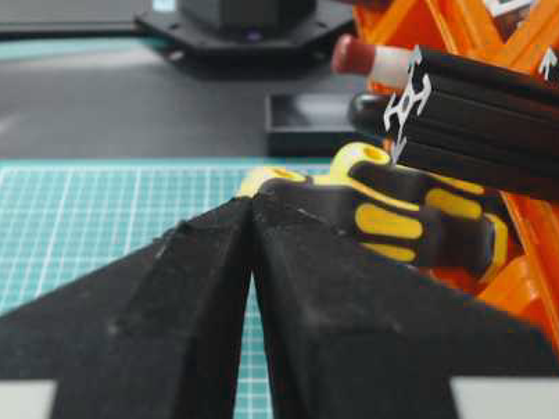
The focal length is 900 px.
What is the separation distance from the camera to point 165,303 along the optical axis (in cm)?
9.5

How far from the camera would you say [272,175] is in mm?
303

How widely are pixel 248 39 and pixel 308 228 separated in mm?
611

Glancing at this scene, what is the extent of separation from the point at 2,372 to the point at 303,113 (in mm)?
567

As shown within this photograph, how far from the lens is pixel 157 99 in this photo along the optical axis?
26.59 inches

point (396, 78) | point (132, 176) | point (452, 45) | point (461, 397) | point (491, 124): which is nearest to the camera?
point (461, 397)

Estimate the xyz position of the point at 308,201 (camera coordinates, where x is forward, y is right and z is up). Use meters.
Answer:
(0.298, 0.010, 0.003)

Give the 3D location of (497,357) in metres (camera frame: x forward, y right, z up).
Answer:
(0.081, 0.019, -0.013)

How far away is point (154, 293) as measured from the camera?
0.098m

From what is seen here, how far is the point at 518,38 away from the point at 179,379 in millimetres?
178

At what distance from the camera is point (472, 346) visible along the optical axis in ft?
0.273

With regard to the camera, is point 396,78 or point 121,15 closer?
point 396,78

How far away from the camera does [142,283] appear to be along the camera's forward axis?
3.96 inches

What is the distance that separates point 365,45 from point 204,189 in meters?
0.202

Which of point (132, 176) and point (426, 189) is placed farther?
point (132, 176)

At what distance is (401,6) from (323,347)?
375 mm

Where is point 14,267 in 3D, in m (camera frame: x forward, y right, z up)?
(0.521, -0.155, -0.034)

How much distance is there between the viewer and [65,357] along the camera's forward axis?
3.17 inches

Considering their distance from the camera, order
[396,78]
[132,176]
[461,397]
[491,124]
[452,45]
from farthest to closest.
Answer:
[132,176] > [396,78] > [452,45] > [491,124] > [461,397]

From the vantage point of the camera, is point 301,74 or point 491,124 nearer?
point 491,124

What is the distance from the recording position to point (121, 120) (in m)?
0.652

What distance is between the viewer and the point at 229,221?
0.435 feet

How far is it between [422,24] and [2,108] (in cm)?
35.5
